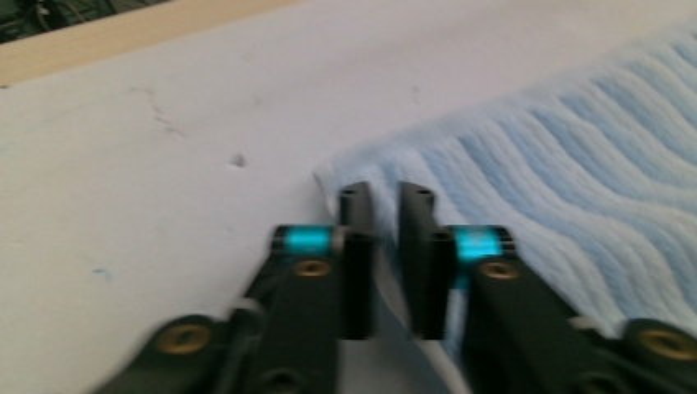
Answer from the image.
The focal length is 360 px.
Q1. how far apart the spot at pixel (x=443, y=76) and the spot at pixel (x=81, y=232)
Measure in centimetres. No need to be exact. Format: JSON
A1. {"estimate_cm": 16}

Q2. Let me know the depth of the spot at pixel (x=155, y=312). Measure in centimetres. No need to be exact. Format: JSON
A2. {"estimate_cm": 11}

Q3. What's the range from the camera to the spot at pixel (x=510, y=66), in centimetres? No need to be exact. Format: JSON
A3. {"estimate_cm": 17}

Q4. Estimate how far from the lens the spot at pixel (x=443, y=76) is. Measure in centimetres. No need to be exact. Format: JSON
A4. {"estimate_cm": 17}

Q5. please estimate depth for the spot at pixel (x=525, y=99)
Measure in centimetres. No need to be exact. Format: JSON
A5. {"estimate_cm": 14}

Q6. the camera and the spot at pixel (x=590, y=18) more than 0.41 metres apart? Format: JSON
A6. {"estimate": false}

